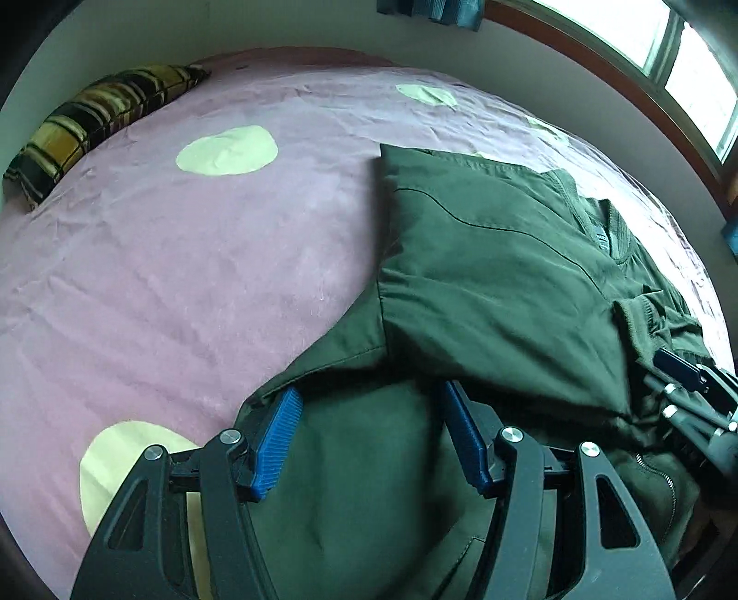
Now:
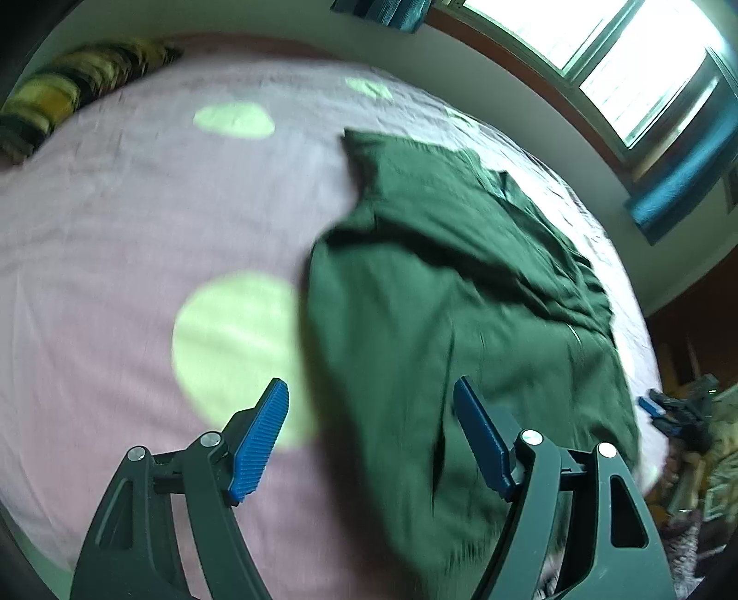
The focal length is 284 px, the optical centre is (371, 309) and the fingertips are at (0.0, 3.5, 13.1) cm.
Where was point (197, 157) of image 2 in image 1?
[154, 212]
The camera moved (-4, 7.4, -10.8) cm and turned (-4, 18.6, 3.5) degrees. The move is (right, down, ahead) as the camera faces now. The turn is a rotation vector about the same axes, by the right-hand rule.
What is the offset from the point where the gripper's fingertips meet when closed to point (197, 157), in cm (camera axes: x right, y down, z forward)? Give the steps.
Match in image 1: (154, 212)
Lens distortion: too large to triangulate
Estimated depth ≈ 20.2 cm
Right of the camera ≈ -16.4 cm
Down from the camera ≈ -14.4 cm
From the fingertips = (right, down, depth) − fingertips = (-16.4, -14.4, 20.2) − (0.0, 3.5, 13.1) = (-16.4, -17.9, 7.1) cm
If I closed now, would that point be between the fingertips? no
